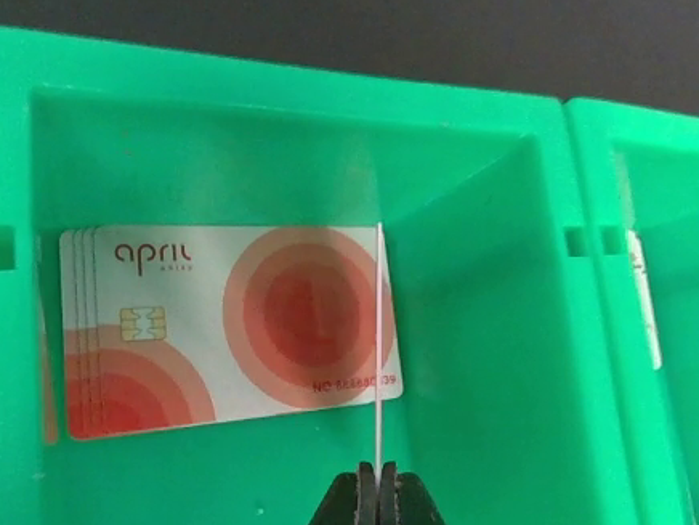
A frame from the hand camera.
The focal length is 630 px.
distance camera point x=658, y=453
1: 0.03 meters
2: 0.13 meters
3: 0.08 meters
4: 0.04 meters
-> 2
Work out how far point x=529, y=162 is from the camera's viewpoint.
1: 0.14 meters
2: 0.26 meters
-> 1
Report the point-to-point distance between point x=465, y=501 and point x=268, y=265.
1: 0.05 meters
2: 0.09 meters
3: 0.16 meters
-> 2
At what distance from the camera does point x=619, y=400 appear?
1: 0.07 meters
2: 0.13 meters
3: 0.04 meters
-> 2
Camera-to-point x=268, y=265 range?
1: 0.18 meters
2: 0.70 meters
3: 0.36 meters
-> 1
From the viewpoint of this shot, is point x=465, y=501 under 0.076 meters away?
1: No
2: Yes
-> 1
Estimate the camera's range to point x=20, y=95.
1: 0.04 meters
2: 0.03 meters
3: 0.10 meters
4: 0.06 meters
-> 3
